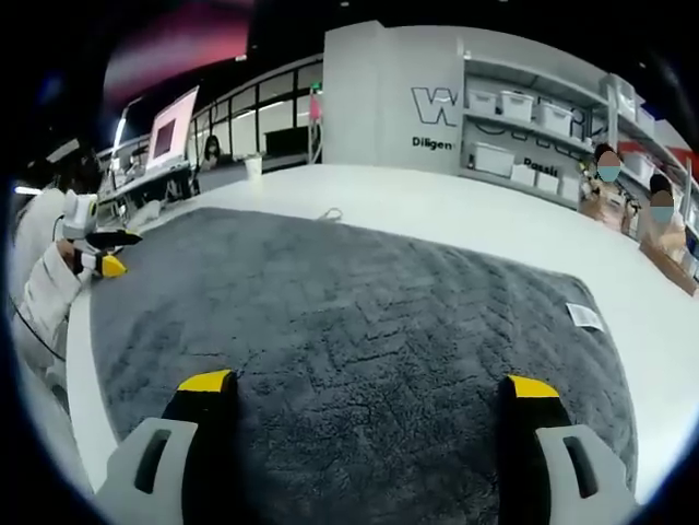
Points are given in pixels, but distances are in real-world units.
> How far do you reckon point (x=298, y=155) is from point (x=332, y=453)?
119.1 inches.
> How much distance separates the camera from point (x=332, y=453)?
3.1 inches.
> Which has more distance from the camera: point (x=519, y=245) or point (x=355, y=117)?
Point (x=355, y=117).
> So how far away from us is point (x=526, y=170) in this picture?
61.5 inches.
